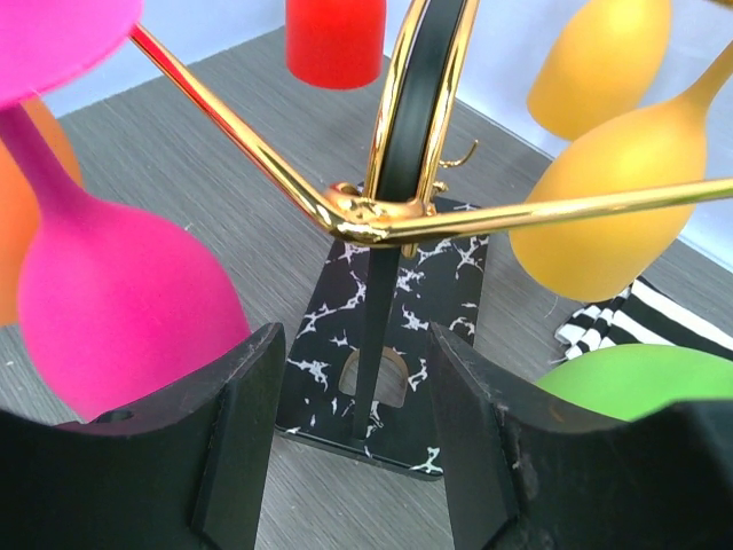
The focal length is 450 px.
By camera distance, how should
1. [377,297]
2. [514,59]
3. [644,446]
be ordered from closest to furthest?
[644,446], [377,297], [514,59]

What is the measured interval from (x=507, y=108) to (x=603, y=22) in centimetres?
25.1

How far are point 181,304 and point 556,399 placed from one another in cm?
12.1

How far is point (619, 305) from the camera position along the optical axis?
0.403 m

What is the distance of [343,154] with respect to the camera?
0.512 metres

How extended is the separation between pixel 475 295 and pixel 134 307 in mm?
304

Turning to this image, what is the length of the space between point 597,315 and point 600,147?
0.716ft

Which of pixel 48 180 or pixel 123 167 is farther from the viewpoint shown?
pixel 123 167

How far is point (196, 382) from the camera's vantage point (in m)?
0.094

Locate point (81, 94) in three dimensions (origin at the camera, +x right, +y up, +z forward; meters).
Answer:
(-0.350, 0.234, 0.560)

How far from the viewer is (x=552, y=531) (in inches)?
2.38

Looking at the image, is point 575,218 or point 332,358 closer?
point 575,218

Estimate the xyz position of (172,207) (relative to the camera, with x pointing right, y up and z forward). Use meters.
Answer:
(-0.191, 0.073, 0.456)

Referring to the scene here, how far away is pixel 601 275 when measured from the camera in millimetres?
252

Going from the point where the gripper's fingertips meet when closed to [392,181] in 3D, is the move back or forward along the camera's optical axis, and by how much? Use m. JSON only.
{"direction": "back", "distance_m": 0.023}

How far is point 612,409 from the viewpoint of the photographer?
0.484 ft

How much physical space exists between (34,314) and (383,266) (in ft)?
0.374

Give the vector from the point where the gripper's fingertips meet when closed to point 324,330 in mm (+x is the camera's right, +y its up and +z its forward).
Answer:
(-27, -23, 217)

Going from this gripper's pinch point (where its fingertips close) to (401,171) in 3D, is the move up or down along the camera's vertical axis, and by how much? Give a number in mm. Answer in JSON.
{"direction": "up", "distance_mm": 48}

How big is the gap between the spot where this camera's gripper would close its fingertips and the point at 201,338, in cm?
5.8

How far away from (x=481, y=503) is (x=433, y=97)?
0.099 meters

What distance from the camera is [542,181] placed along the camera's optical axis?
10.29 inches

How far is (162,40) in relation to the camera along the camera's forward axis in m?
0.601

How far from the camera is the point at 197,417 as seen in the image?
0.074m

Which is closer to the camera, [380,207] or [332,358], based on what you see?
[380,207]

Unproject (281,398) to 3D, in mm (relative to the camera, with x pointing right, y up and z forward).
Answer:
(-59, -87, 334)

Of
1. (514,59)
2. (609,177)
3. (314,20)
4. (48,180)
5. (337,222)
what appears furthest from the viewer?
(514,59)
